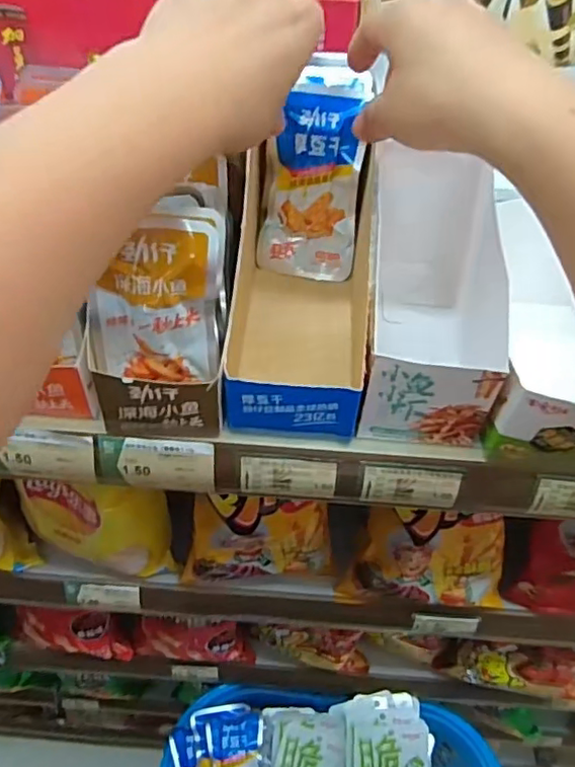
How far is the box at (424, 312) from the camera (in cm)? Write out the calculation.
Edges: (445, 152), (430, 443)
Real span ≈ 19.4 cm
Span in pixels = √((445 − 430)² + (443 − 152)²) = 291 px
Focal length ≈ 590 px
Distance = focal length × real span ÷ span in pixels = 590 × 19.4 ÷ 291 = 39.3 cm
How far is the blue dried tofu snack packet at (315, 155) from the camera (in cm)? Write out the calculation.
Edges: (326, 56), (300, 277)
Real span ≈ 16.0 cm
Span in pixels = √((326 − 300)² + (277 − 56)²) = 223 px
Distance = focal length × real span ÷ span in pixels = 590 × 16.0 ÷ 223 = 42.3 cm
